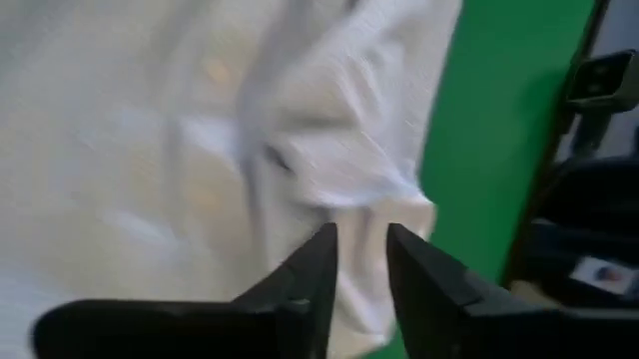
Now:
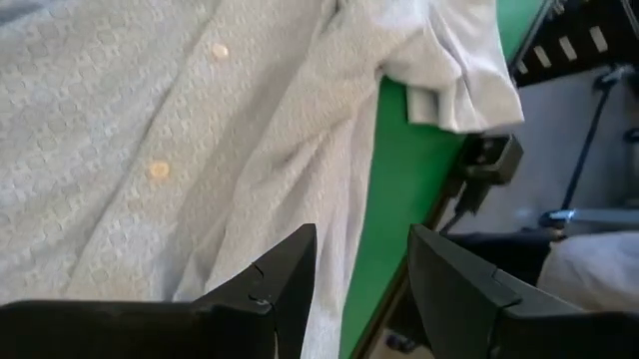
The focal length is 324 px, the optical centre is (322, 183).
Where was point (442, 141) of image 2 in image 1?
[544, 77]
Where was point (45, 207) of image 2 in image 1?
[235, 235]
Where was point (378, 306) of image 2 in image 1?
[506, 253]
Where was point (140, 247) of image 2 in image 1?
hidden
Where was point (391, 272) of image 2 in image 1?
[513, 221]
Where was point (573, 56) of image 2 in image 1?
out of view
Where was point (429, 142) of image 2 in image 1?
[530, 83]
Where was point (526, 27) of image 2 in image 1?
out of view
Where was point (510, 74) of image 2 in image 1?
out of view
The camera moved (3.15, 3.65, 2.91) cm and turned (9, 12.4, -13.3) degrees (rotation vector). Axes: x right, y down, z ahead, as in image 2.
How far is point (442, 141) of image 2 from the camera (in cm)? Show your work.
Match in image 1: (544, 77)
Lens distortion: small
Corrected for the turn = (544, 77) rotated by (-9, -12.4, 13.3) degrees = (459, 178)
Parallax in y = 178 - 141 = 37 px
Pixels from centre = 178 - 183 = -5 px
Depth = (focal length * move down - pixels from centre * move ahead) / parallax = (324 * 3.65 - (-5) * 2.91) / 37 = (1182.6 - (-14.55)) / 37 = 1197.15 / 37 = 32.4 cm
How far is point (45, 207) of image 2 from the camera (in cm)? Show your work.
Match in image 1: (235, 235)
Lens distortion: small
Corrected for the turn = (235, 235) rotated by (-9, -12.4, 13.3) degrees = (132, 263)
Parallax in x = 132 - 45 = 87 px
Pixels from centre = 132 - 322 = -190 px
Depth = (focal length * move right - pixels from centre * move ahead) / parallax = (324 * 3.15 - (-190) * 2.91) / 87 = (1020.6 - (-552.9)) / 87 = 1573.5 / 87 = 18.1 cm
